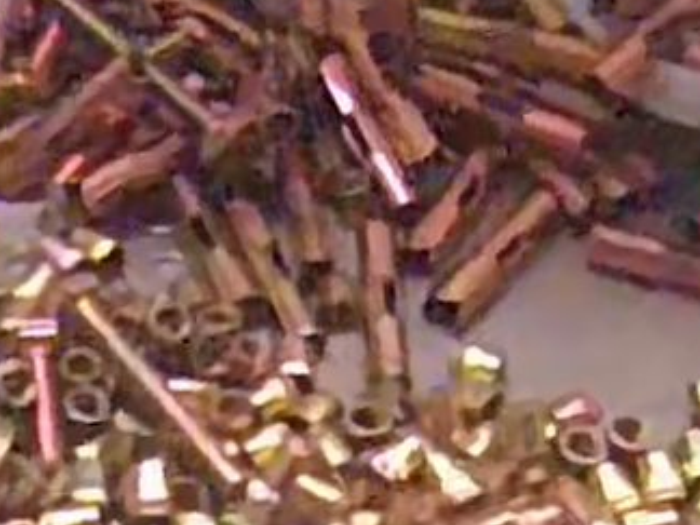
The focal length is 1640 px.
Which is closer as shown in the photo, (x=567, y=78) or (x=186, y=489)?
(x=186, y=489)

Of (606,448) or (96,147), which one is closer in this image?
(606,448)

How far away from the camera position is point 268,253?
371 mm

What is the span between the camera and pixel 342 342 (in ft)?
1.17

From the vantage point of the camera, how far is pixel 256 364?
347mm

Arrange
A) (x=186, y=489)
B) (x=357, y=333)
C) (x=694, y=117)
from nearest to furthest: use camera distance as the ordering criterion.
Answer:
1. (x=186, y=489)
2. (x=357, y=333)
3. (x=694, y=117)

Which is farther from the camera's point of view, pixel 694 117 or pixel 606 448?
pixel 694 117

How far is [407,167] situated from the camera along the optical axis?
1.288ft

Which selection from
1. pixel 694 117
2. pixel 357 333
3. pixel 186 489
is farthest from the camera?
pixel 694 117

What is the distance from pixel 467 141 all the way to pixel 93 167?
9.0 cm

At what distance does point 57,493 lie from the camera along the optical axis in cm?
31.2

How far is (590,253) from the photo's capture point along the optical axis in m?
0.38

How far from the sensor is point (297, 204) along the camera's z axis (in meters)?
0.38

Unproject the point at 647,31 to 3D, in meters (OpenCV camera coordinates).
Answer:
(0.073, -0.057, 0.407)

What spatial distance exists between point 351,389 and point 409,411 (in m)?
0.01

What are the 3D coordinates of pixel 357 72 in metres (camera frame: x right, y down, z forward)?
(0.002, -0.047, 0.406)

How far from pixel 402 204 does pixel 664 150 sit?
0.207ft

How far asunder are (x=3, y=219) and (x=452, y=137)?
10.9 cm

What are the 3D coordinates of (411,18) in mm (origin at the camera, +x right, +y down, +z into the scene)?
(16, -62, 418)

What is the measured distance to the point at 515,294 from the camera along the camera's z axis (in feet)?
1.21

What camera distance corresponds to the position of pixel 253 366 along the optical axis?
347 millimetres

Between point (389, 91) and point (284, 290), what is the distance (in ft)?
0.22

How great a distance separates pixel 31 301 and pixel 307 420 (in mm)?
67
